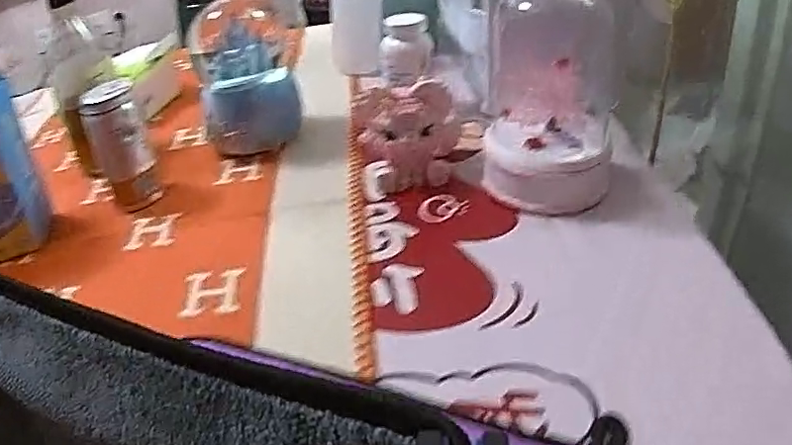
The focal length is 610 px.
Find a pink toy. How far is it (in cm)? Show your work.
Position in the image: (409, 126)
Edges: (401, 88), (418, 185)
Span in pixels = √((418 - 401)² + (185 - 88)²) = 98 px
Physical span ≈ 8.2 cm
Depth = focal length · physical span / span in pixels = 610 · 8.2 / 98 = 51.0 cm
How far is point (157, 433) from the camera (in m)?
0.171
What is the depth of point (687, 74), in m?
0.564
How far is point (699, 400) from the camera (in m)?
0.332
